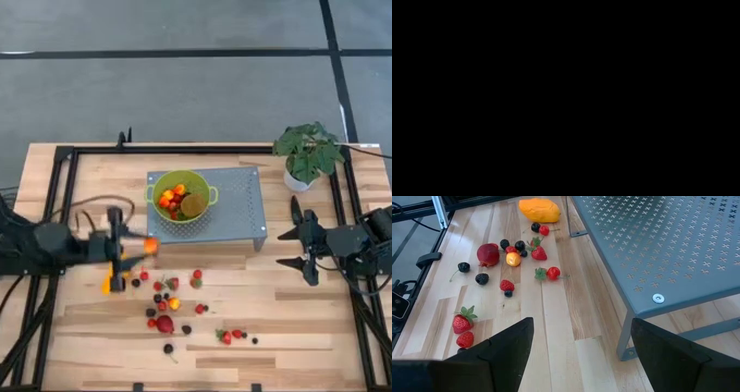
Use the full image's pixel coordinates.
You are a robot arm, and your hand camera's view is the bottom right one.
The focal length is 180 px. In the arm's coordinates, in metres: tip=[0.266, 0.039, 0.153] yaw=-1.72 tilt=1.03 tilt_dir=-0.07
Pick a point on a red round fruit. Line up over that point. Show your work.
Red round fruit: at (488, 254)
Spot straight below the gripper: (591, 383)
Offset right in the picture ≈ -0.201 m
Offset up in the picture ≈ 0.251 m
Picture right, in the arm's axes = (cos(yaw), sin(yaw)) = (cos(-1.72), sin(-1.72)) = (-0.149, -0.989)
Picture up, in the arm's axes = (-sin(yaw), cos(yaw)) = (0.989, -0.149)
Move = offset right * picture right + offset up * picture up = -0.201 * (-0.149, -0.989) + 0.251 * (0.989, -0.149) = (0.278, 0.161) m
Goal = tip + move = (0.266, 0.039) + (0.278, 0.161) = (0.544, 0.200) m
Distance to move = sqrt(0.278^2 + 0.161^2) = 0.321 m
Already lined up (within 0.02 m)? 0.321 >= 0.02, so no
